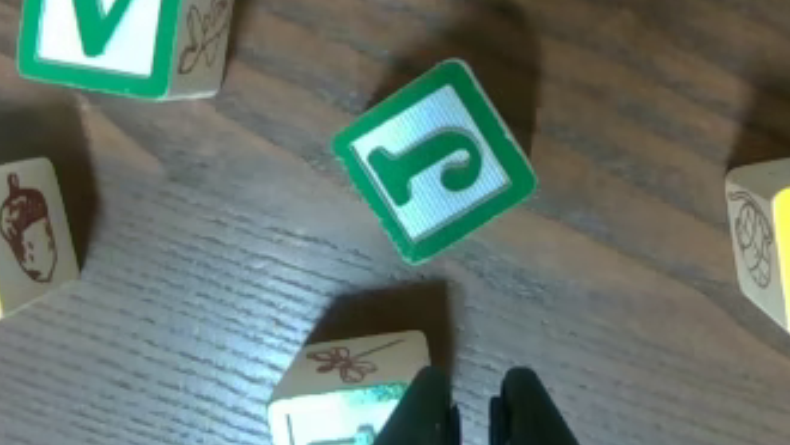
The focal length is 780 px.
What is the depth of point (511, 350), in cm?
18.3
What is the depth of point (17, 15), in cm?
17.8
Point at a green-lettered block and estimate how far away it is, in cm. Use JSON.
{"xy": [429, 151], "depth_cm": 14.8}
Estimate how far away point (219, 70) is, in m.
0.174
